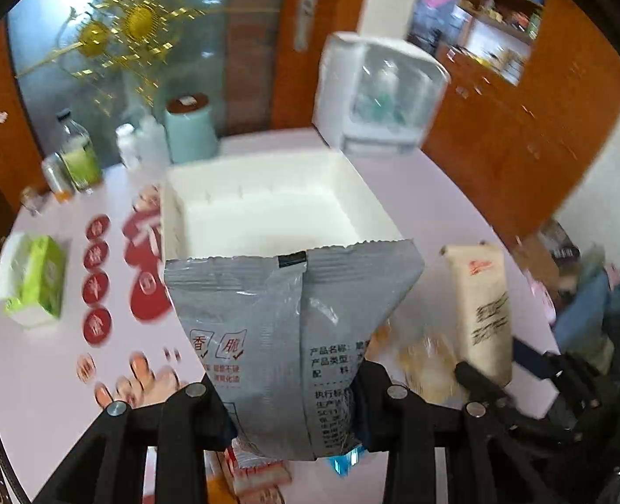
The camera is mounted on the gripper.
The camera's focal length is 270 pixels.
1. Please report the distance between the lens and the white box at (x=259, y=202). Round it.
~0.48 m
2. Please report the distance between the lens and the silver bag at (x=290, y=322). Round it.
~0.07 m
3. Please report the distance between the lens and the spot at pixel (x=386, y=210). Round it.
~0.53 m
4. Please report the distance between the lens and the spot at pixel (x=346, y=264). Round it.
~0.07 m
